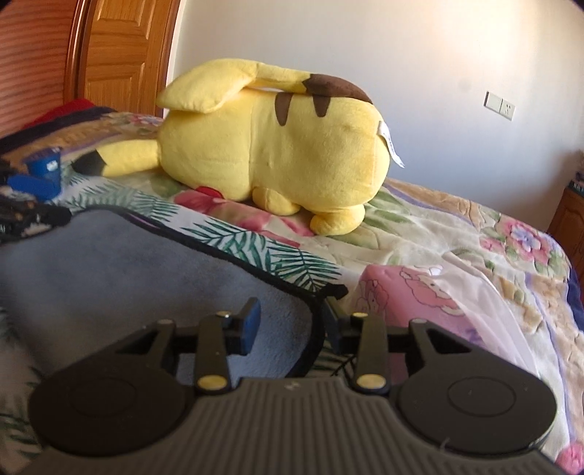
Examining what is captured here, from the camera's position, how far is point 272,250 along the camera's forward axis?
0.898 feet

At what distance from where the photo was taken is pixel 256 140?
14.10 inches

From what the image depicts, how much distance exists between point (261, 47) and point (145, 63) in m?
0.70

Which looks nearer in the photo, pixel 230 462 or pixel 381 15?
pixel 230 462

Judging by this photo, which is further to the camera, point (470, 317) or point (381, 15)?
point (381, 15)

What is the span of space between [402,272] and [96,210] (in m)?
0.32

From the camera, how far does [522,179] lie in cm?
98.5

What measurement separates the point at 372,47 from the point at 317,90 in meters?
1.03

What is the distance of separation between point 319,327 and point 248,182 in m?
0.25

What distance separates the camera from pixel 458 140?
3.478 feet

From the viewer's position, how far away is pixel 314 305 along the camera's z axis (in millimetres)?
207

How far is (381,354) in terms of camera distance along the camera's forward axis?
68mm

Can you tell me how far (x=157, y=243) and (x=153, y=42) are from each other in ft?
5.33

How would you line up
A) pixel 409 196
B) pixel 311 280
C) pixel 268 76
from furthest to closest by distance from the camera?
pixel 409 196 > pixel 268 76 > pixel 311 280

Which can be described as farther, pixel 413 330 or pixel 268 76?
pixel 268 76

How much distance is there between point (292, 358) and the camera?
161mm

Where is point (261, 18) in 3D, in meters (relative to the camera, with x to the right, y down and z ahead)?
(-0.172, -1.184, 1.077)

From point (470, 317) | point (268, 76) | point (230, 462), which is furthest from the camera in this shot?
point (268, 76)

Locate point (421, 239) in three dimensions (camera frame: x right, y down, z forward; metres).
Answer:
(0.210, 0.000, 0.409)

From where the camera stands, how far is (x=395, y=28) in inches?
36.10

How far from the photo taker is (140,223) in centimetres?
25.7

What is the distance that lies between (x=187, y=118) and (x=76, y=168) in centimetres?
20.9

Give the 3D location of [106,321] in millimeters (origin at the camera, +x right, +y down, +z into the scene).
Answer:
(-129, 56, 147)
